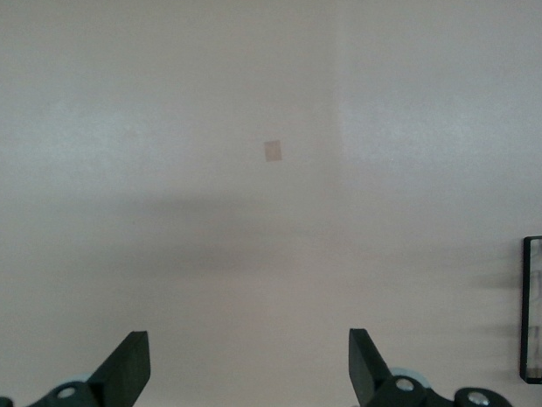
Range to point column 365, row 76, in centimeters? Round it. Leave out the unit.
48
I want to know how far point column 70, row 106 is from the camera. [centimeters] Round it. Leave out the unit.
53
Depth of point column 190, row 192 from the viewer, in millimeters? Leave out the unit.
530
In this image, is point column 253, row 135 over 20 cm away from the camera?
Yes
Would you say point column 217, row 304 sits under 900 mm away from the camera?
Yes
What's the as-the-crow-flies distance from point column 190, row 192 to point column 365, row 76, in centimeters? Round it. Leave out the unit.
31
